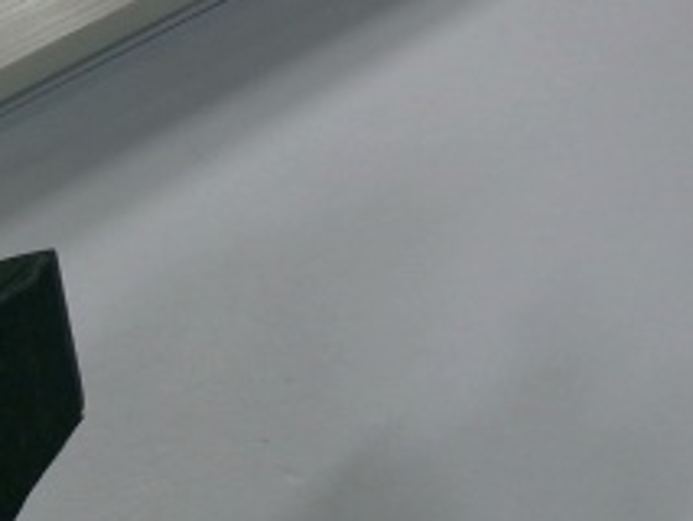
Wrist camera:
<question>What's nearer the camera in this picture, point x=203, y=70 or point x=326, y=350?</question>
<answer>That would be point x=326, y=350.</answer>
<question>For this image, determine the depth of point x=174, y=278.</question>
<answer>Approximately 7.1in.</answer>
<question>Quick check: how far is point x=27, y=43 from the bench @ x=515, y=203?</question>
<answer>That's roughly 5.9in.</answer>
